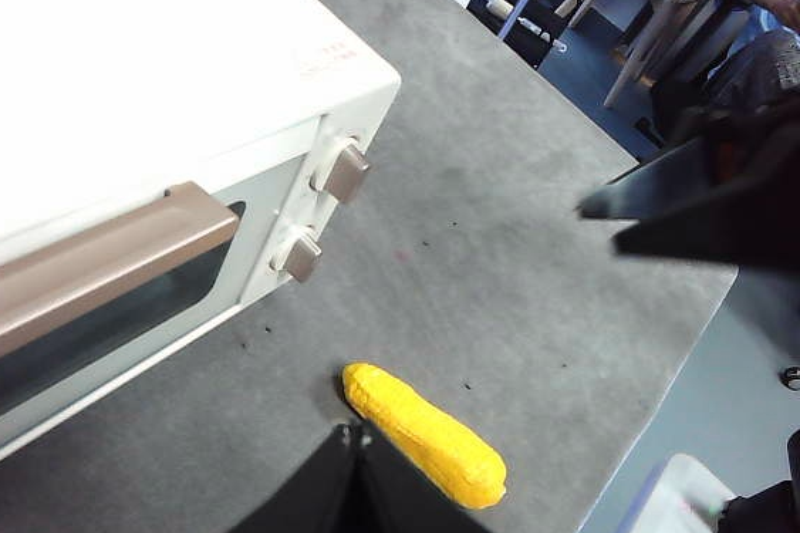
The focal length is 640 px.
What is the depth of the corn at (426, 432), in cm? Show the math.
Actual span ≈ 13.4 cm
Edge pixels: (351, 364), (500, 500)
Apparent span = √((500 − 351)² + (500 − 364)²) = 202 px
Depth = focal length × actual span / apparent span = 640 × 13.4 / 202 = 42.5 cm
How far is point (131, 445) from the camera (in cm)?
38.1
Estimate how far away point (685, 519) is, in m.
0.521
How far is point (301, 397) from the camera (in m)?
0.447
